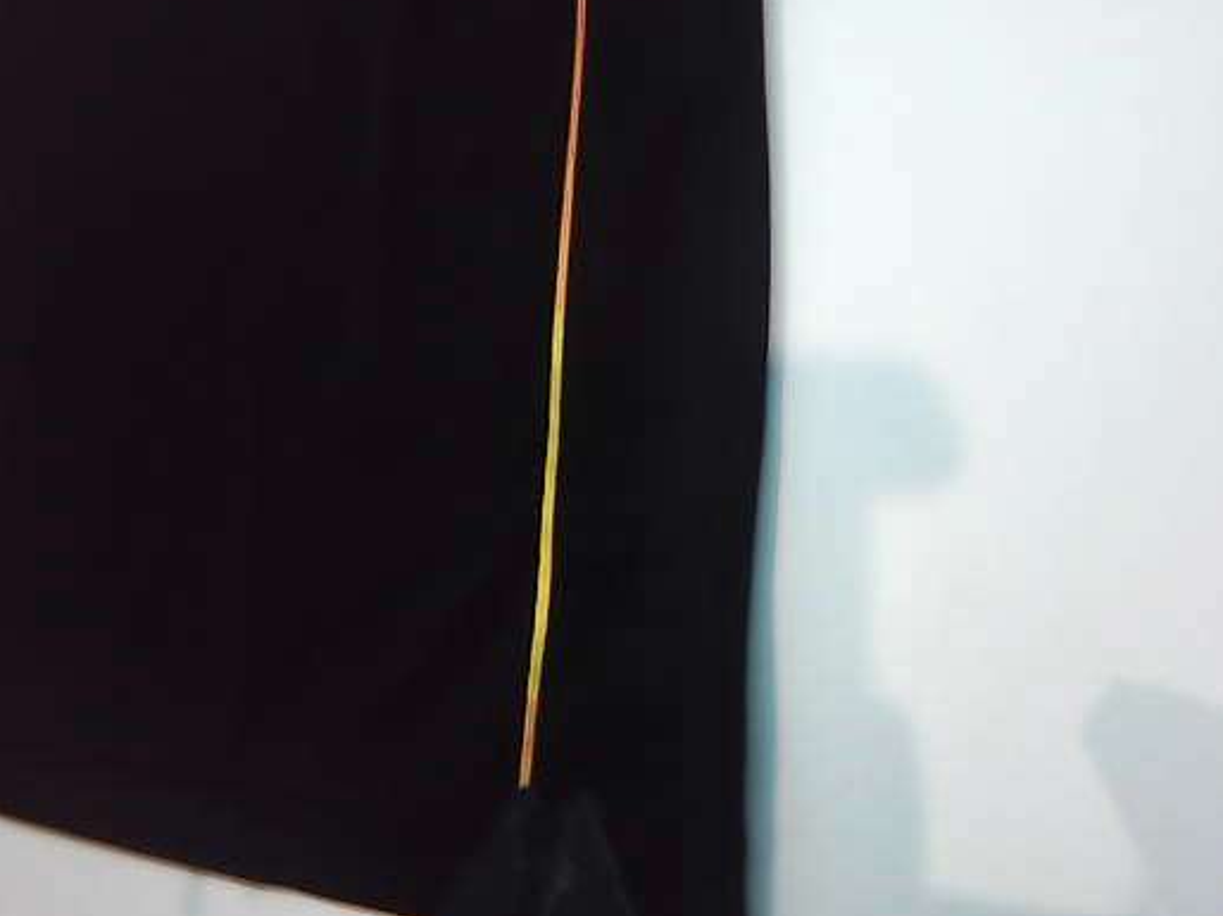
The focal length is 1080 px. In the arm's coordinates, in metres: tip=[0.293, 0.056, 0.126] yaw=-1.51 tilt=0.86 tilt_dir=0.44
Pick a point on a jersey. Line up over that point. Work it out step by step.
Jersey: at (243, 374)
Spot straight below the gripper: (840, 760)
Gap right in the picture ≈ -0.139 m
Gap up in the picture ≈ 0.080 m
Picture right, in the arm's axes = (cos(yaw), sin(yaw)) = (cos(-1.51), sin(-1.51)) = (0.061, -0.998)
Picture up, in the arm's axes = (-sin(yaw), cos(yaw)) = (0.998, 0.061)
Move = gap right · picture right + gap up · picture up = -0.139 · (0.061, -0.998) + 0.080 · (0.998, 0.061) = (0.071, 0.144) m
New position = tip + move = (0.293, 0.056) + (0.071, 0.144) = (0.364, 0.200) m
Length of the move = √(0.071² + 0.144²) = 0.161 m
Already lined up (within 0.02 m)? 0.161 ≥ 0.02, so no
